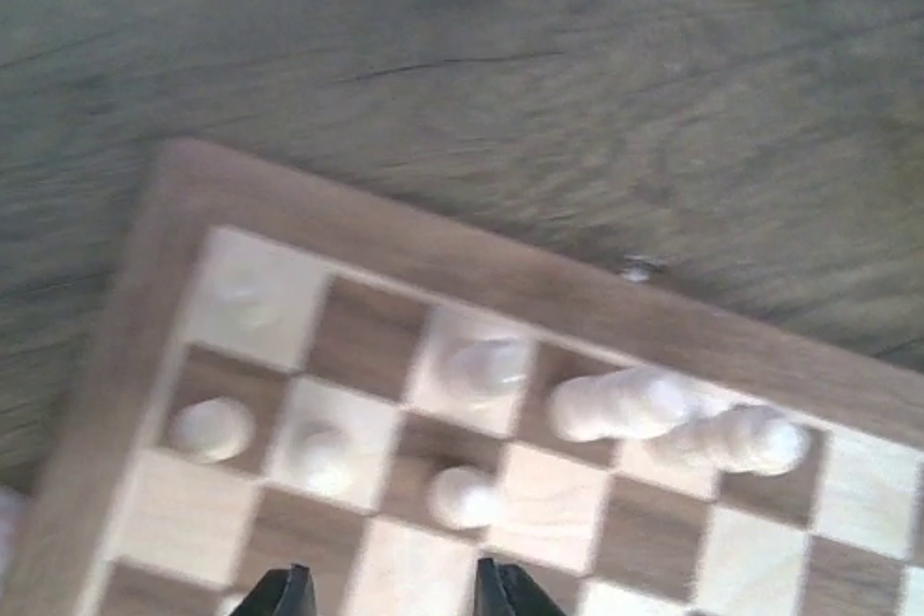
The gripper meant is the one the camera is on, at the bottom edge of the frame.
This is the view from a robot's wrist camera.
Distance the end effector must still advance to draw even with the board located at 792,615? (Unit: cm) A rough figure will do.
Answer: 8 cm.
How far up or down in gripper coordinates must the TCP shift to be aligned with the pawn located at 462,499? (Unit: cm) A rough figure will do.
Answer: 5 cm down.
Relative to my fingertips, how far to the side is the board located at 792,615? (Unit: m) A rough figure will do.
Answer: 0.11 m to the right.
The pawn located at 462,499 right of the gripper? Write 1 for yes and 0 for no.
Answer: 1
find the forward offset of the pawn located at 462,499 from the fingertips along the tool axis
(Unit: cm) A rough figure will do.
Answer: 9 cm.
